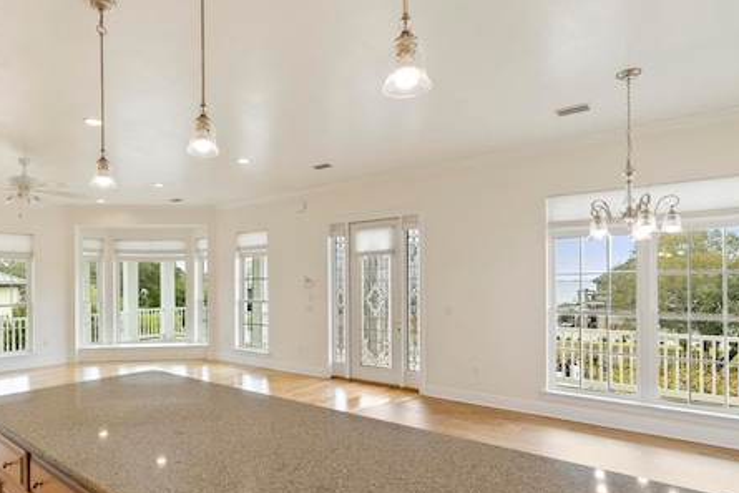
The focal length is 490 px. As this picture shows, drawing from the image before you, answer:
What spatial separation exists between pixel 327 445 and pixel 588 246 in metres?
4.32

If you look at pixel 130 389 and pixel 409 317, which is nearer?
pixel 130 389

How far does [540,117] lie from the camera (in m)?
4.42

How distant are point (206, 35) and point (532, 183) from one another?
3.80 metres

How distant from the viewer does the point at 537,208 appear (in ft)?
17.6

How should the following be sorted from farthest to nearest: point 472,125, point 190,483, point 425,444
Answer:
1. point 472,125
2. point 425,444
3. point 190,483

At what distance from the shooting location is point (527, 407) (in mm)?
5290

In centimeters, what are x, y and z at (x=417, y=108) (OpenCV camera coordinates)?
(36, -110, 407)

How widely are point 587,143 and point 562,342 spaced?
2.01 m

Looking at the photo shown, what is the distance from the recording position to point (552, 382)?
5267 mm

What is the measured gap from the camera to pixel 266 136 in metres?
4.61

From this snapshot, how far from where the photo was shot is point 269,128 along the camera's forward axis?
4371mm

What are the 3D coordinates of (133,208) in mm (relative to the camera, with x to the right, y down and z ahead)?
(-4171, -676, 8215)

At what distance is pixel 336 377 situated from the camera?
6.97 m

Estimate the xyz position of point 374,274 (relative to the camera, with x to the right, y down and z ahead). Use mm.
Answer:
(39, 399, 6803)

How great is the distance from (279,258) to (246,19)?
5366 mm

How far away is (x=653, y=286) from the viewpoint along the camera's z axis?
15.9ft

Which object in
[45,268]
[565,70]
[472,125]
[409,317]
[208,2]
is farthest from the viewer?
[45,268]

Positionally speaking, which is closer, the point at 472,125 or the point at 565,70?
the point at 565,70

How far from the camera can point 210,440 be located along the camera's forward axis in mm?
1619

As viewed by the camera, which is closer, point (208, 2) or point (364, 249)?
point (208, 2)

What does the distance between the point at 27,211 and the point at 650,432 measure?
890 centimetres

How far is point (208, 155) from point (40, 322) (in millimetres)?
7518
